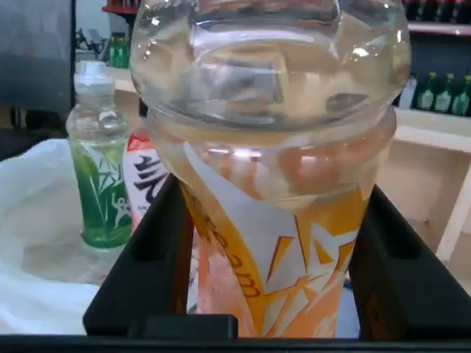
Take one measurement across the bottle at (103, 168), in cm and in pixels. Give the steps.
True span ~ 22.2 cm
Edge pixels: (87, 61), (115, 247)
Apparent span = sqrt((115 - 87)**2 + (247 - 61)**2) = 188 px
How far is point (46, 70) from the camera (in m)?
0.639
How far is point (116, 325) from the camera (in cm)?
6.5
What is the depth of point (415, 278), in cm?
7.4
